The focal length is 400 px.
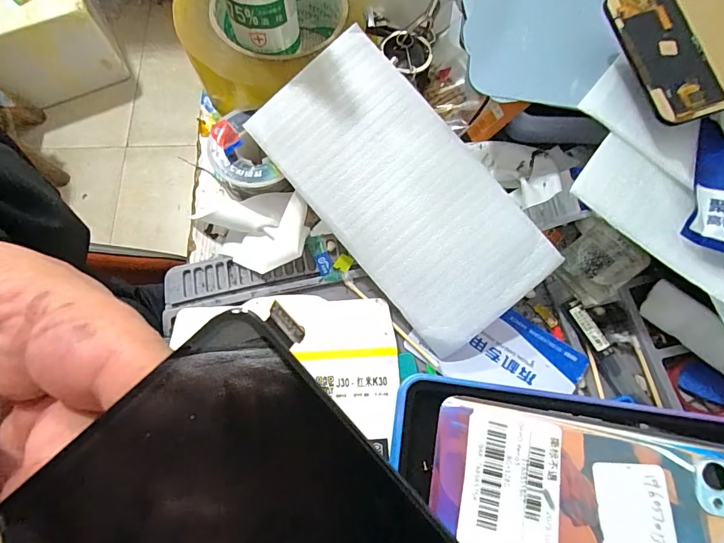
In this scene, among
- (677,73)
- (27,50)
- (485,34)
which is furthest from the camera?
(27,50)

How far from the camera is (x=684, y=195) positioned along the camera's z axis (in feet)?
0.602

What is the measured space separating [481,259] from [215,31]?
0.661 ft

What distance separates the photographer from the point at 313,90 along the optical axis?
0.220 metres

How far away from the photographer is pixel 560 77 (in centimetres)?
20.0

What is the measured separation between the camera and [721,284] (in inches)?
6.98

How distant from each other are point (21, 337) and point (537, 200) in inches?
8.64

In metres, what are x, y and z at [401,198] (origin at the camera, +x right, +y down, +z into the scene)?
(0.021, -0.039, 0.211)

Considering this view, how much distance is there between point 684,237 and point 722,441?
0.094m

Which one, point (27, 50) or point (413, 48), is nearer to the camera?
point (413, 48)

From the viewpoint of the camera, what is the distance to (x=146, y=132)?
3.666ft

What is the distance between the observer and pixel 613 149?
0.189 meters

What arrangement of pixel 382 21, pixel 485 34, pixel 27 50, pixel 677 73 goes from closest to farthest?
pixel 677 73
pixel 485 34
pixel 382 21
pixel 27 50

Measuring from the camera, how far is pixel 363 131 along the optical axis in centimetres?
21.6

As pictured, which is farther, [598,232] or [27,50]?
[27,50]

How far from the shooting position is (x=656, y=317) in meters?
0.213

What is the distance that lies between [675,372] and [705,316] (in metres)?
0.035

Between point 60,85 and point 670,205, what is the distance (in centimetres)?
152.8

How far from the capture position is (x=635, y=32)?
0.187 m

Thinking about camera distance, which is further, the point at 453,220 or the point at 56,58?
the point at 56,58

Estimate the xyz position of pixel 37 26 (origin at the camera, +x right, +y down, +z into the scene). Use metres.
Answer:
(-0.840, -0.634, 1.036)

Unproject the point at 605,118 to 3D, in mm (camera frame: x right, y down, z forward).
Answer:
(118, -74, 193)

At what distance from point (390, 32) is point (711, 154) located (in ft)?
0.583
